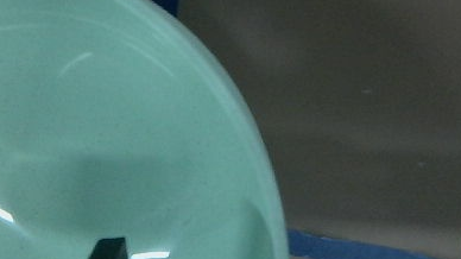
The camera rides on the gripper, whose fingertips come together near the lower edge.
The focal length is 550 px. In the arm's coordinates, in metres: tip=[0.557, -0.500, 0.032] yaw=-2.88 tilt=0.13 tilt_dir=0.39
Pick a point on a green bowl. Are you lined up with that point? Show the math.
Green bowl: pixel (46, 118)
Spot straight below the gripper: (293, 247)
Error right in the image ≈ -0.084 m
Error up in the image ≈ 0.033 m
Image right, in the arm's axes = (cos(yaw), sin(yaw)) = (cos(-2.88), sin(-2.88)) = (-0.966, -0.259)
Image up, in the arm's axes = (-sin(yaw), cos(yaw)) = (0.259, -0.966)
Move = error right × image right + error up × image up = -0.084 × (-0.966, -0.259) + 0.033 × (0.259, -0.966) = (0.090, -0.010) m
Target = tip + move = (0.557, -0.500) + (0.090, -0.010) = (0.647, -0.510) m
Distance to move = √(0.090² + (-0.010)²) = 0.091 m
Lined up (within 0.02 m)? 0.091 ≥ 0.02, so no
